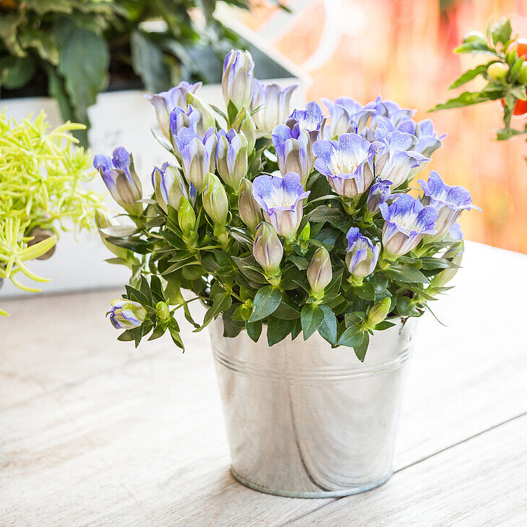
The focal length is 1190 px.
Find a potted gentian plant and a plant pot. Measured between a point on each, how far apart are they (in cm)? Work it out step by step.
Potted gentian plant: at (291, 269), depth ≈ 69.7 cm
Plant pot: at (312, 410), depth ≈ 74.4 cm
Offset in the image plane ≈ 8.9 cm
Depth offset = 74.4 − 69.7 = 4.7 cm
Distance = √(offset in the image plane² + depth offset²) = √(8.9² + 4.7²) = 10.1 cm
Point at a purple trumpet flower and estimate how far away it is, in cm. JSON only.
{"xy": [121, 179], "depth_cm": 73.6}
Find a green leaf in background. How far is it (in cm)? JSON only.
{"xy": [81, 64], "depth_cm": 108.0}
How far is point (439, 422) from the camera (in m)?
0.877
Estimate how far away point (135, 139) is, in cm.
110.9
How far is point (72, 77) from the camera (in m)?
1.072
